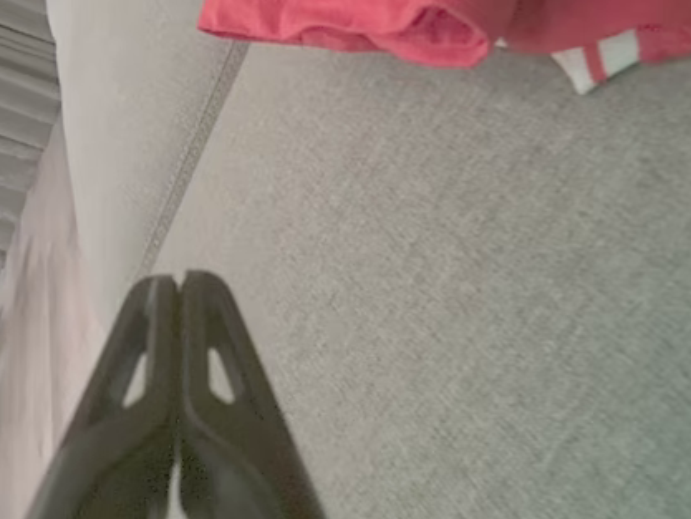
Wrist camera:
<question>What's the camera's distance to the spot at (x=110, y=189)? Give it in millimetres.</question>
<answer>I'd estimate 679 mm.</answer>
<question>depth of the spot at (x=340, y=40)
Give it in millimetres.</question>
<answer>Around 247 mm.</answer>
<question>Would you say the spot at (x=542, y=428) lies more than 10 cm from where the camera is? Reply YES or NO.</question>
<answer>YES.</answer>
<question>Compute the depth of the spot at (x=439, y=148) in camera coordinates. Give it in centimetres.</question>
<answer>I'd say 22.7 cm.</answer>
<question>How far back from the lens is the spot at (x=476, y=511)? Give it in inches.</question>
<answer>Estimated at 7.3 in.</answer>
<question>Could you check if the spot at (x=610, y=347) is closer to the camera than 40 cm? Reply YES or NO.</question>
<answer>YES.</answer>
